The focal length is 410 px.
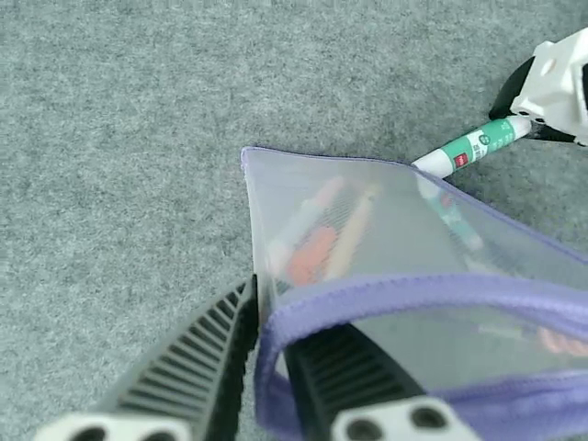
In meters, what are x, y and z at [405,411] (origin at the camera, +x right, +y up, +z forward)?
(0.021, -0.035, 0.076)

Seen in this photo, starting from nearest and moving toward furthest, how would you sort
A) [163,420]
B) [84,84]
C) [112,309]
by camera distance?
[163,420] < [112,309] < [84,84]

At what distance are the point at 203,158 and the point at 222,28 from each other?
0.101 meters

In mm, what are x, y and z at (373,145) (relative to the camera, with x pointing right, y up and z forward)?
(59, 54, 301)

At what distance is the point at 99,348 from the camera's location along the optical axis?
0.273 metres

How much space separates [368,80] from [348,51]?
27 mm

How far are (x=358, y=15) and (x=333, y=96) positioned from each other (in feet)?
0.224

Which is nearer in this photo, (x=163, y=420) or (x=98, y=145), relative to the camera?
(x=163, y=420)

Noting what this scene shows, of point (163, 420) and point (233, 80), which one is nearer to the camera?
point (163, 420)

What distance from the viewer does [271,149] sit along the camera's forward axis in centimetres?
29.5

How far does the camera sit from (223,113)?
0.985ft

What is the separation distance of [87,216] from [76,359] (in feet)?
0.311

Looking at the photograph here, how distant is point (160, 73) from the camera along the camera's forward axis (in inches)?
11.93

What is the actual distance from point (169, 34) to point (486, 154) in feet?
0.800

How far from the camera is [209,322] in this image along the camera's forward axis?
11.1 centimetres

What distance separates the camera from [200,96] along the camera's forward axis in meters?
0.301

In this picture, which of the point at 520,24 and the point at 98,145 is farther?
the point at 520,24

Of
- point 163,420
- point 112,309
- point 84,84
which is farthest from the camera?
point 84,84

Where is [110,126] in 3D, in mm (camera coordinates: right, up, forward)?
(-129, 67, 296)

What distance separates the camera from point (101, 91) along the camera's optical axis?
30.0cm

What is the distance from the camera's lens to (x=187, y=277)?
282mm

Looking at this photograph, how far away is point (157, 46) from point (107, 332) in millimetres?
205

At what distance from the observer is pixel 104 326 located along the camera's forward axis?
275 millimetres
